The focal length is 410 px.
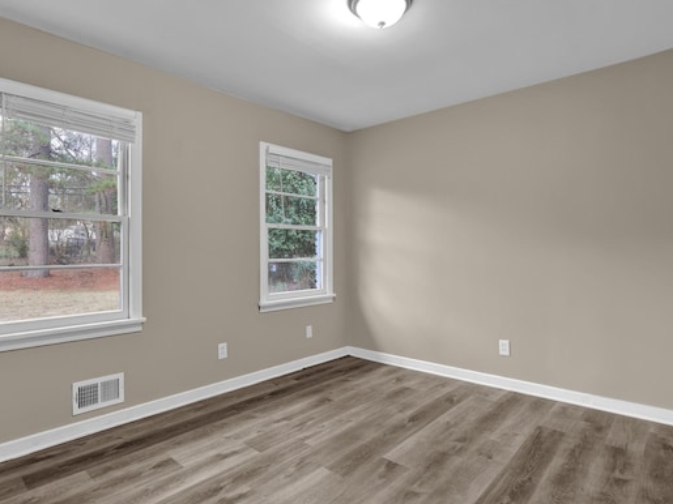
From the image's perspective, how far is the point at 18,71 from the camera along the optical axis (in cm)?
245

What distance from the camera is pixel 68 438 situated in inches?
101

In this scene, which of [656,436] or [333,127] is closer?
[656,436]

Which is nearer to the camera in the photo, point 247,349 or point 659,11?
point 659,11

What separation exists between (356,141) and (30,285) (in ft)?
11.1

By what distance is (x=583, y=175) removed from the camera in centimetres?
320

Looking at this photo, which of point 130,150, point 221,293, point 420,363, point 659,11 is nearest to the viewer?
point 659,11

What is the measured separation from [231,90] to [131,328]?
83.1 inches

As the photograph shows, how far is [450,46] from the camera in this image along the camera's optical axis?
2.80 m

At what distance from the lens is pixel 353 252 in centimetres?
471

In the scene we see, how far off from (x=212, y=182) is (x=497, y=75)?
2.45 metres

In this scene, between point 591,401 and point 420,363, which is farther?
point 420,363

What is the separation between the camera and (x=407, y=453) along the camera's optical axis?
243cm

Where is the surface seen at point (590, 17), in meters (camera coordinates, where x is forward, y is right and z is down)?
(2.48, 1.51, -1.39)

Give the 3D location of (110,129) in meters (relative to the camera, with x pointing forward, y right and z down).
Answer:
(2.81, -1.56, -0.84)

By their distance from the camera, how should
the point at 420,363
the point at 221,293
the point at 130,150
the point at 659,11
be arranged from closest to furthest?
the point at 659,11 < the point at 130,150 < the point at 221,293 < the point at 420,363

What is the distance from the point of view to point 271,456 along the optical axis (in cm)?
239

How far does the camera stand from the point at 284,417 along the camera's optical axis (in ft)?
9.71

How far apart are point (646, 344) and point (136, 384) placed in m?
3.70

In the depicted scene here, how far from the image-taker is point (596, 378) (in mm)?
3135

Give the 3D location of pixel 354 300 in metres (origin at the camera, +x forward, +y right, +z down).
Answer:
(4.70, 0.21, 0.57)

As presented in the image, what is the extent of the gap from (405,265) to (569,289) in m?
1.51

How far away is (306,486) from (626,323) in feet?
8.45
